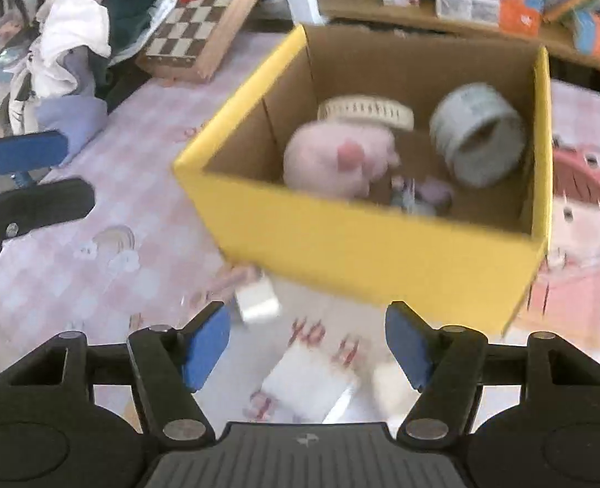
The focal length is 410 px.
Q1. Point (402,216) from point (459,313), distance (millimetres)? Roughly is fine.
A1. Approx. 99 mm

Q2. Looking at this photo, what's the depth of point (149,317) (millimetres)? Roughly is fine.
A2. Approx. 344 mm

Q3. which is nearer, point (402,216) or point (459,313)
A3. Point (402,216)

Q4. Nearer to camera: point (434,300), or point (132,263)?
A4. Point (434,300)

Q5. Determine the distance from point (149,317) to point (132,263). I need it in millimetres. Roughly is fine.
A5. Approx. 69 mm

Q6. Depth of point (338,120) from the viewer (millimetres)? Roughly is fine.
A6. Approx. 346 mm

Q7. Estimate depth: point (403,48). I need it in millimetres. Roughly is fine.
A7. Approx. 337 mm

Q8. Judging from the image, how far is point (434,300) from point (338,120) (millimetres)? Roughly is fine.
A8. Approx. 177 mm

